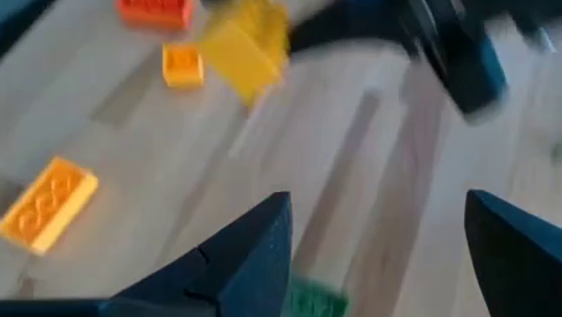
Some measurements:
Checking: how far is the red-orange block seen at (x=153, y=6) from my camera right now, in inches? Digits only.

16.3

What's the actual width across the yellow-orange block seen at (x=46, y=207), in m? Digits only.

0.037

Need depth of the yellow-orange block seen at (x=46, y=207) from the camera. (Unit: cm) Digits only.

32.1

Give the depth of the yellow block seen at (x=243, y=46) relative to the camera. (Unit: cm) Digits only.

18.9

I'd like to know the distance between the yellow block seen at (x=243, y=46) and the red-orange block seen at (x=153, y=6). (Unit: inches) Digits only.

11.0

